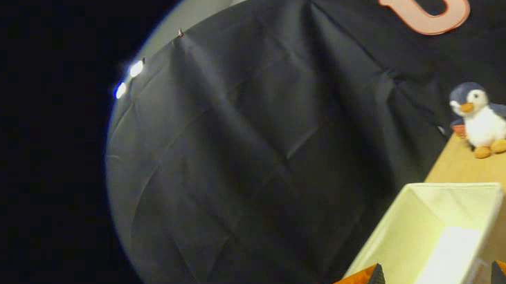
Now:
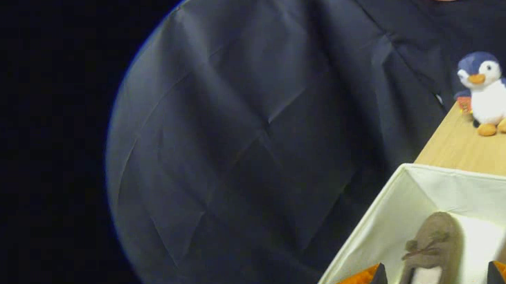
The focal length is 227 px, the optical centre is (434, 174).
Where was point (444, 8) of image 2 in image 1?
[434, 42]
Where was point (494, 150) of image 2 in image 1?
[490, 170]
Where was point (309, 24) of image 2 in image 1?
[315, 65]
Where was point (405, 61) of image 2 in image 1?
[406, 96]
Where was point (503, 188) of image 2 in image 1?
[489, 193]
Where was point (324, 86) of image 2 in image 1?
[335, 124]
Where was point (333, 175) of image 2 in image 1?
[350, 205]
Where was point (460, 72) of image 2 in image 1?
[452, 102]
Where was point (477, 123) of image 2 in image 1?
[473, 147]
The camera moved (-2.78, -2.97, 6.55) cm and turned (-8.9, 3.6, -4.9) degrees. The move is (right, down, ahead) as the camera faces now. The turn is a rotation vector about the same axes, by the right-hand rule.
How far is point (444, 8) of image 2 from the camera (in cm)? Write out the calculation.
In image 1: (434, 42)
Lens distortion: too large to triangulate
Estimated depth ≈ 57.1 cm
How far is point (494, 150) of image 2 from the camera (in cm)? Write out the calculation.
In image 1: (490, 170)
Lens distortion: small
Corrected for the turn = (490, 170) rotated by (8.9, -3.6, 4.9) degrees = (477, 139)
Shift in x = 477 − 494 = -17 px
Pixels from centre = 477 − 434 = 43 px
Depth = (focal length × move right − pixels from centre × move ahead) / shift = (227 × (-2.78) − 43 × 6.55) / (-17) = (-631.06 − 281.65) / (-17) = -912.71 / (-17) = 53.7 cm
